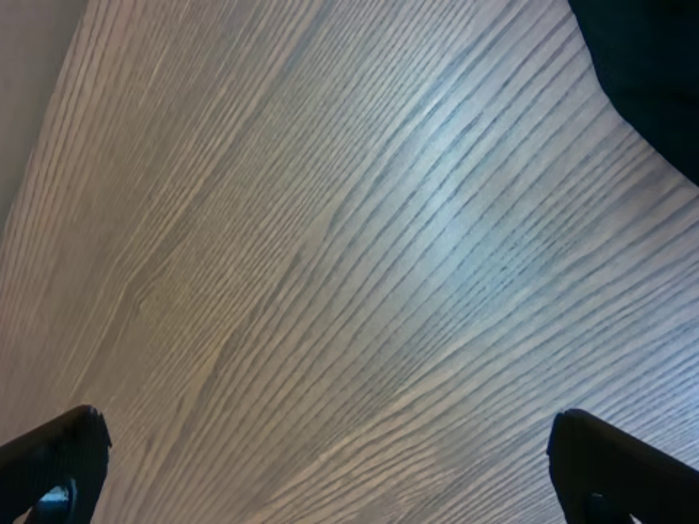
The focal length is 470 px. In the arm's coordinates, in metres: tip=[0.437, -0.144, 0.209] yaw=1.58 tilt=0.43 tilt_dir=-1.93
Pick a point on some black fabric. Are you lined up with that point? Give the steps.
Black fabric: pixel (696, 57)
Where the gripper would land: (469, 228)
Gap right in the picture ≈ 0.096 m
Gap up in the picture ≈ 0.090 m
Picture right, in the arm's axes = (cos(yaw), sin(yaw)) = (cos(1.58), sin(1.58)) = (-0.009, 1.000)
Picture up, in the arm's axes = (-sin(yaw), cos(yaw)) = (-1.000, -0.009)
Move = gap right × picture right + gap up × picture up = 0.096 × (-0.009, 1.000) + 0.090 × (-1.000, -0.009) = (-0.091, 0.095) m
Goal = tip + move = (0.437, -0.144) + (-0.091, 0.095) = (0.346, -0.049) m
Distance to move = √((-0.091)² + 0.095²) = 0.132 m
Lined up (within 0.02 m)? 0.132 ≥ 0.02, so no
